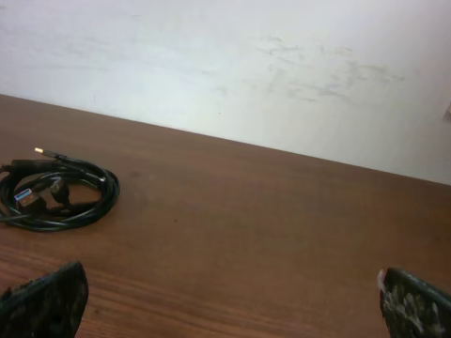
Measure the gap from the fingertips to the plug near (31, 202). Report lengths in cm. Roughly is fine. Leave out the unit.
34

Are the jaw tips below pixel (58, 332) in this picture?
no

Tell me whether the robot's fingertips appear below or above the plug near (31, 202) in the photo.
below

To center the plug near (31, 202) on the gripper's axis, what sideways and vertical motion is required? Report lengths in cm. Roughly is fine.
24 to the left, then 11 down

